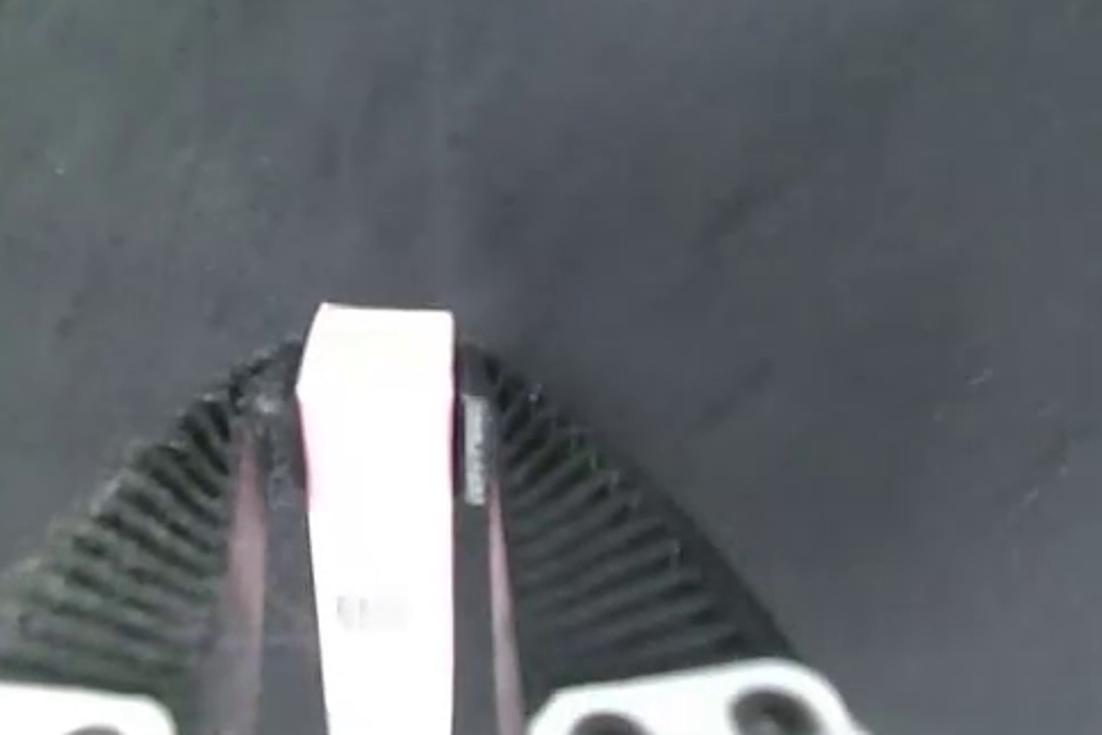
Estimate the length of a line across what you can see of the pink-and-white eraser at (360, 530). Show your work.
Actual span ≈ 1.7 cm
Edges: (310, 530), (451, 530)
Apparent span = 451 − 310 = 141 px
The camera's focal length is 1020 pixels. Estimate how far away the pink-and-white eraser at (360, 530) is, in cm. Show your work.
Depth = focal length × actual span ÷ apparent span = 1020 × 1.7 ÷ 141 = 12.3 cm
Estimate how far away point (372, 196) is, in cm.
14.8
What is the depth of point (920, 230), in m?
0.157
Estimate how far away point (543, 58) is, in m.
0.143
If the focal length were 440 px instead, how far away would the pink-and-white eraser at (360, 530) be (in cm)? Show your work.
Depth = focal length × actual span ÷ apparent span = 440 × 1.7 ÷ 141 = 5.3 cm
